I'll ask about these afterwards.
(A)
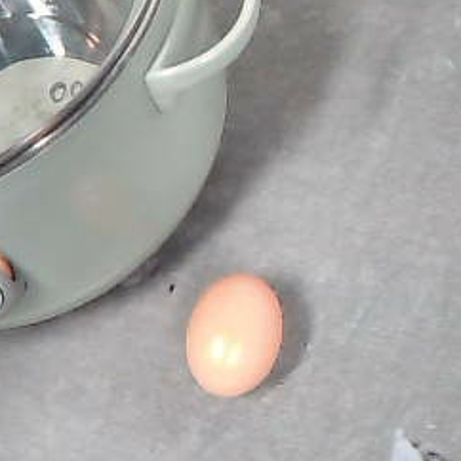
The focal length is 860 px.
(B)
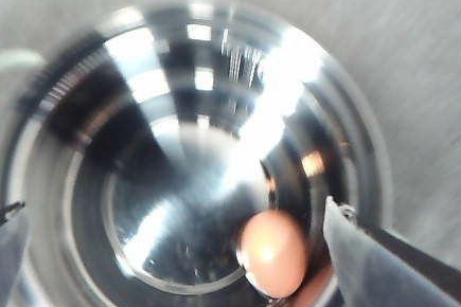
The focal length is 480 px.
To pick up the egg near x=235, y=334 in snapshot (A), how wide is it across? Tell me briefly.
1.7 inches, roughly.

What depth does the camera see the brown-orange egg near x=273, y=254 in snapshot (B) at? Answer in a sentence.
It's 12.2 inches away.

